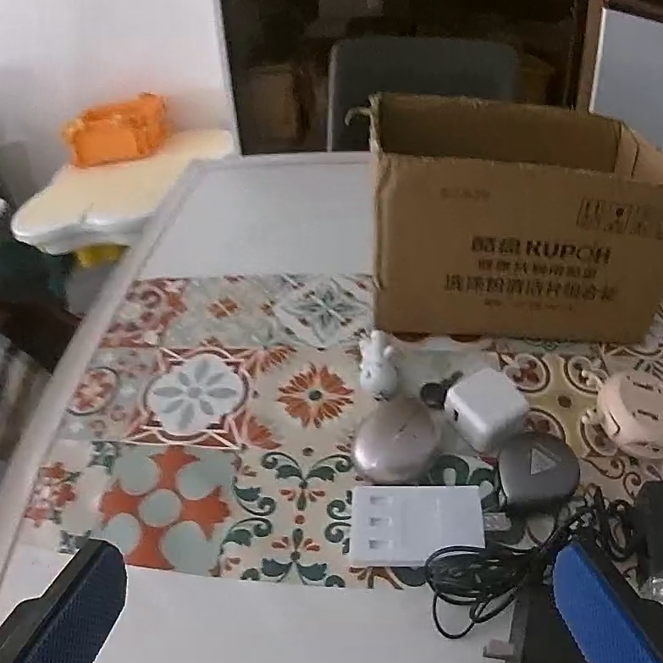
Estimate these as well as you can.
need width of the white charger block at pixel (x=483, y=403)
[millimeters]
49

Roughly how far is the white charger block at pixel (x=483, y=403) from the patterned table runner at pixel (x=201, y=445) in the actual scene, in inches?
7.5

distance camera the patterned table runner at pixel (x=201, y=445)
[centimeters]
34.6

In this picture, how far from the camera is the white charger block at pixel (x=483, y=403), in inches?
12.7

